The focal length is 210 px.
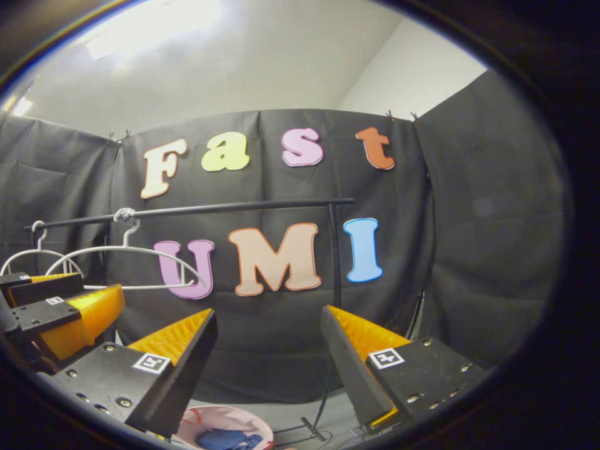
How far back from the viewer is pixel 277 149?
34.06 inches

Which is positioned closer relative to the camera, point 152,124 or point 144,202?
point 144,202

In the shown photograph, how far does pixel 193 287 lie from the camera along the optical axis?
2.326 ft

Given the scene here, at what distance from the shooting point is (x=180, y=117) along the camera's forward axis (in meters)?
0.959

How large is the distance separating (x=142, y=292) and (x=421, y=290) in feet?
4.417

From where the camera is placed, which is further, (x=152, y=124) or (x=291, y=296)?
(x=152, y=124)

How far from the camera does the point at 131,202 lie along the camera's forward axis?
73.3cm

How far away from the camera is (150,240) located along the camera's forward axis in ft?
2.364

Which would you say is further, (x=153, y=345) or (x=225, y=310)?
(x=225, y=310)

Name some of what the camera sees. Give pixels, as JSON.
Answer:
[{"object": "pink laundry hamper", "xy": [202, 419]}]

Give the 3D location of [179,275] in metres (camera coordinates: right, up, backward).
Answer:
(-0.516, -0.250, -0.717)

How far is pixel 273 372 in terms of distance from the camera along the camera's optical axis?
67.5 centimetres

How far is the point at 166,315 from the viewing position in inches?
25.64

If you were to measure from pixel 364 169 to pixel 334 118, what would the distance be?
1.225 feet

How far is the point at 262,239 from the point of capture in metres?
0.762

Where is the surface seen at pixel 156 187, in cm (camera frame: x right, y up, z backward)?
(-68.4, 21.9, -76.3)

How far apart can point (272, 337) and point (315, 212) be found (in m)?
0.623

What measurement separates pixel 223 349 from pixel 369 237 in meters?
0.841
